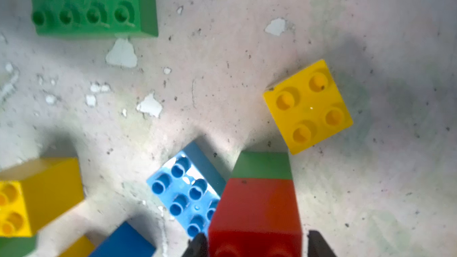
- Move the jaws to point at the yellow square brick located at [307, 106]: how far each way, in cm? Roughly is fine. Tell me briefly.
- Roughly 2 centimetres right and 4 centimetres up.
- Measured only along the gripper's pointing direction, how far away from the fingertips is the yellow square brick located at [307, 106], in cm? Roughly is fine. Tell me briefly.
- Still 3 centimetres.
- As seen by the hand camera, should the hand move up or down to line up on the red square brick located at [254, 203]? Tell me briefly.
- Needs to go up.
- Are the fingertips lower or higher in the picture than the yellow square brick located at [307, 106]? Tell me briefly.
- The fingertips are lower in the picture.
